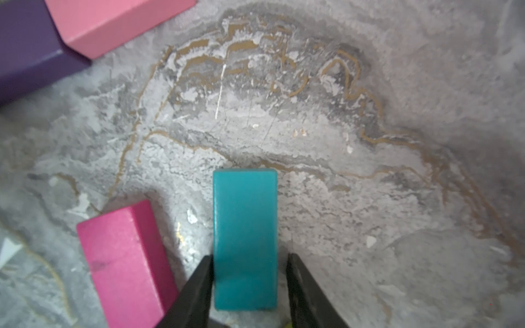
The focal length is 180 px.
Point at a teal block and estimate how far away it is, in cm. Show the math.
Position in the image: (245, 189)
Opposite edges: (214, 239), (277, 239)
Apparent size = 277 - 214 = 63 px
Physical size ~ 2.8 cm
Depth = focal length * physical size / apparent size = 180 * 2.8 / 63 = 8.0 cm
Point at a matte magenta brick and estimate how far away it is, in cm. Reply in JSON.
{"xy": [119, 237], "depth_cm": 8.4}
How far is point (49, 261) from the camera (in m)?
0.100
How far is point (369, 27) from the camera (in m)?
0.093
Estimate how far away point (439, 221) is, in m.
0.096
